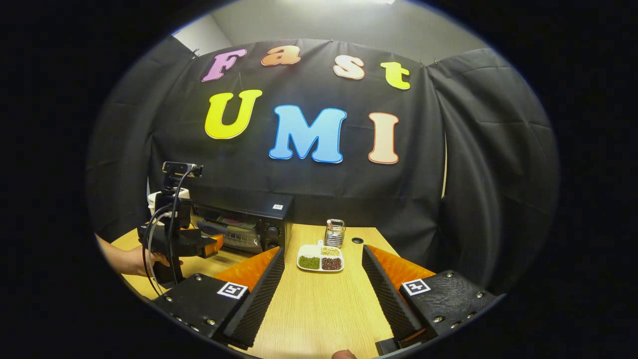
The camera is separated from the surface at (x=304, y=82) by 64.3 centimeters.
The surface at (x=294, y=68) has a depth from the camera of 62.4 centimeters.
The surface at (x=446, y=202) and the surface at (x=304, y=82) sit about 104.9 centimeters from each other.
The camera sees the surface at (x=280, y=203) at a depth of 56.3 centimeters.
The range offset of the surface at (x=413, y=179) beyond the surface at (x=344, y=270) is 30.1 centimeters.
